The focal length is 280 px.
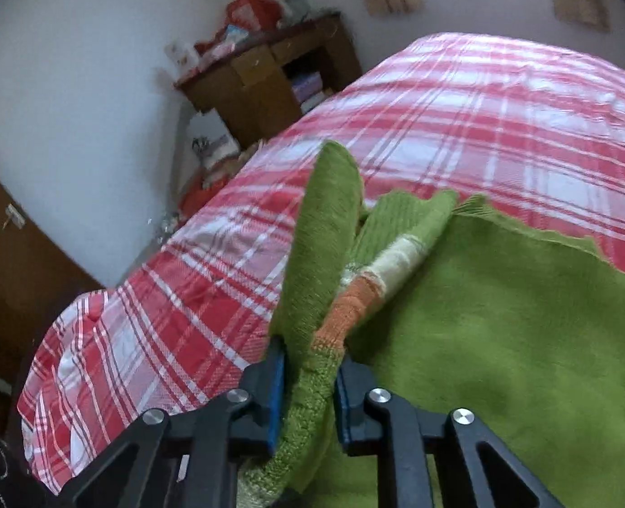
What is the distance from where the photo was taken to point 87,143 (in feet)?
3.62

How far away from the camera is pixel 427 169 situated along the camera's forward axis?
0.773 feet

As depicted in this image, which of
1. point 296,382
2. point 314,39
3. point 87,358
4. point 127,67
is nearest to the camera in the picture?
point 296,382

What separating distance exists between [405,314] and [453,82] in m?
0.44

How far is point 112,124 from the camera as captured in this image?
3.881 feet

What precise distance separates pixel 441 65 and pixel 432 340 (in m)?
0.59

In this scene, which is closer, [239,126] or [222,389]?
[222,389]

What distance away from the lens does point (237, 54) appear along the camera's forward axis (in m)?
1.10

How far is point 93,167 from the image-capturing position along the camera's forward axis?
1174 mm

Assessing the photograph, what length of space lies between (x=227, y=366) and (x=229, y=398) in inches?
4.64

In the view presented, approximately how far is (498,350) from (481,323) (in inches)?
0.77

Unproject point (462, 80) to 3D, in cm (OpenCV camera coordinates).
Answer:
(26.2, -30.6, 36.3)

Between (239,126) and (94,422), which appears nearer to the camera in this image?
(94,422)

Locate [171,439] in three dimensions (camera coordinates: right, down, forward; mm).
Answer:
(-40, 53, 59)

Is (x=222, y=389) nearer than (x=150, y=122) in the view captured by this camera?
Yes

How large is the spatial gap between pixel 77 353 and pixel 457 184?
50.7 centimetres

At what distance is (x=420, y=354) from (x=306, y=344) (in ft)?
0.23

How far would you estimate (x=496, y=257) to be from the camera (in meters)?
0.15

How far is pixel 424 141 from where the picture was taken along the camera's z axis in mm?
267

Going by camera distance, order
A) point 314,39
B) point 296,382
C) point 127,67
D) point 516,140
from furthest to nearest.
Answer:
point 314,39 → point 127,67 → point 516,140 → point 296,382

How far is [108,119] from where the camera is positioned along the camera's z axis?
1.15 metres

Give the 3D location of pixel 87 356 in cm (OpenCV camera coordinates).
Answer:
(-29.9, 13.2, 26.0)

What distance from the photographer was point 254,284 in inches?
8.68
